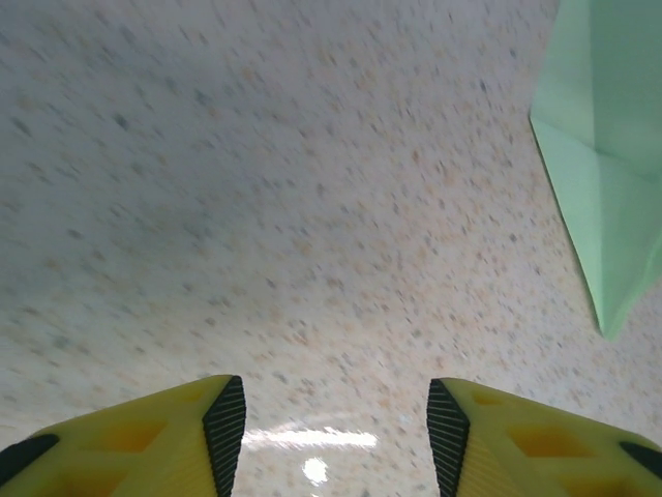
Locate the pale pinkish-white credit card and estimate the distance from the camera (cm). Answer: Can't see any pale pinkish-white credit card.
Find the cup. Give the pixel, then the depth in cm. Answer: Not visible.
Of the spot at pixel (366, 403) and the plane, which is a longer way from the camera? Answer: The plane.
